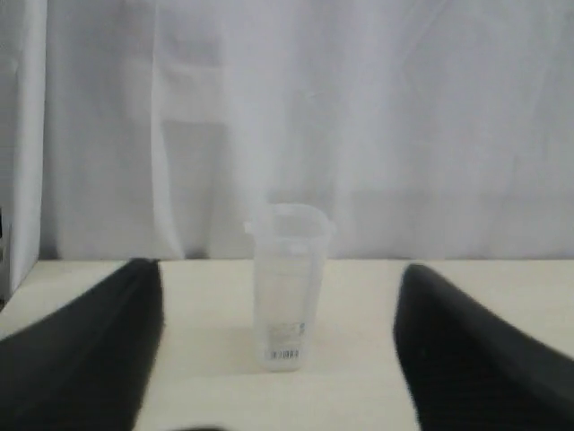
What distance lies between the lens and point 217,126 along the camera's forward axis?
56.8cm

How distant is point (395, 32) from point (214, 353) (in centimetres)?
44.0

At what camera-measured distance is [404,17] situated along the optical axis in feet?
1.800

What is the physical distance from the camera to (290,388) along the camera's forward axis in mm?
456

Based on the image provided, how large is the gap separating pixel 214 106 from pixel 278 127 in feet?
0.288

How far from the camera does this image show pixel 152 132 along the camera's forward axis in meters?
0.556

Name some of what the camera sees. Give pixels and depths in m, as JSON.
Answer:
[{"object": "blue label", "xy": [286, 331], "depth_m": 0.450}]

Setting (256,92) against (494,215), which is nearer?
(256,92)

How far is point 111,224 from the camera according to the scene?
24.07 inches

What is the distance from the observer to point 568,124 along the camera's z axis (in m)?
0.643

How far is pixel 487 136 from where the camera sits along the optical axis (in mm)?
637

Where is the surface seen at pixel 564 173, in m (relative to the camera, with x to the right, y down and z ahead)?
(0.424, -0.033, 0.678)

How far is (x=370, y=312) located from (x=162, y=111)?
368 mm

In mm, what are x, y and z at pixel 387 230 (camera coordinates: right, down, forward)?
(158, 54, 686)

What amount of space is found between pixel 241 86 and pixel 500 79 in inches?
13.71

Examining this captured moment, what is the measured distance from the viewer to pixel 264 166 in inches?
23.90

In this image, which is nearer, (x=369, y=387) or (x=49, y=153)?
(x=369, y=387)

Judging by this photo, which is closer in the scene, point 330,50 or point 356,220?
point 330,50
